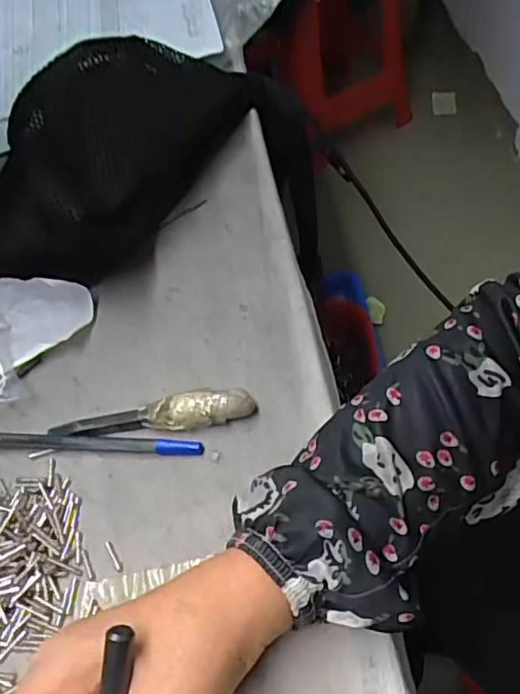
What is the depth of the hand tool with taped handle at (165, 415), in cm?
31.8
